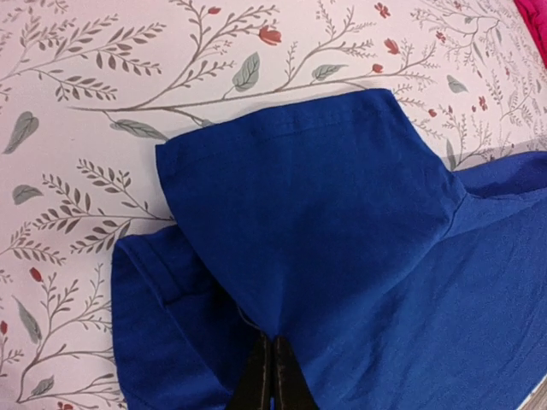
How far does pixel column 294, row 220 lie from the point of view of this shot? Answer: 16.3 centimetres
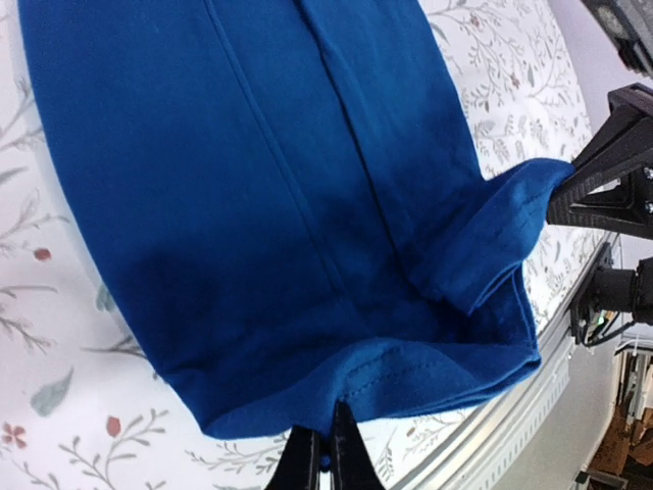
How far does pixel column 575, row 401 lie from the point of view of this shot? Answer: 39.7 centimetres
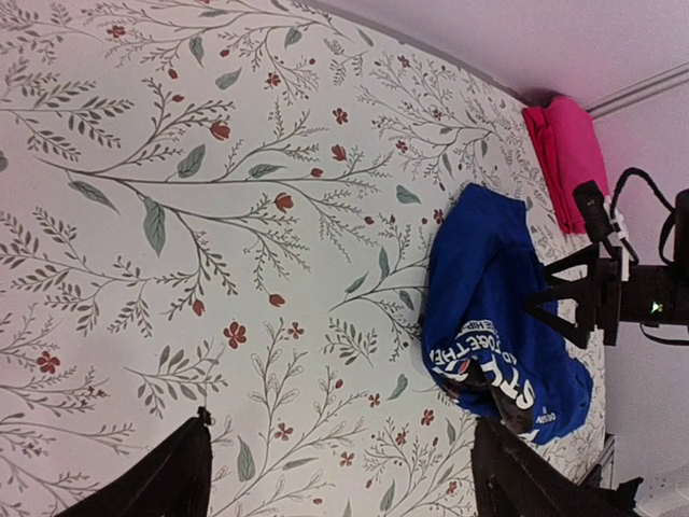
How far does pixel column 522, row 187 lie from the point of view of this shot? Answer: 48.8 centimetres
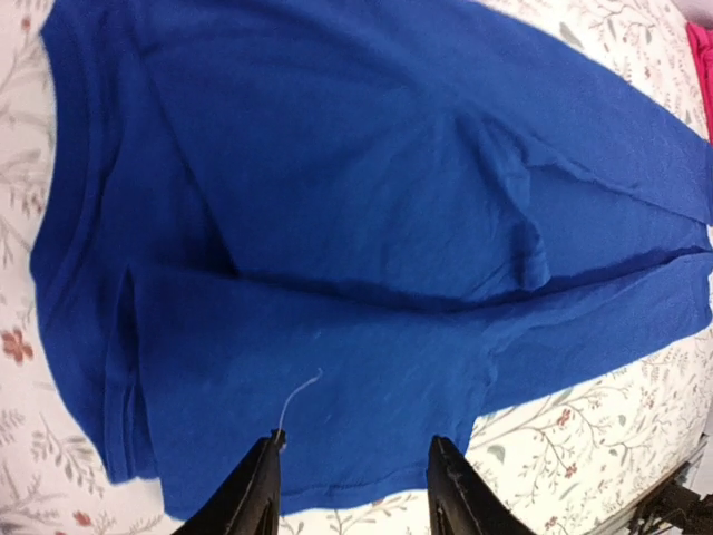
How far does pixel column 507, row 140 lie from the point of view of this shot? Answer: 19.4 centimetres
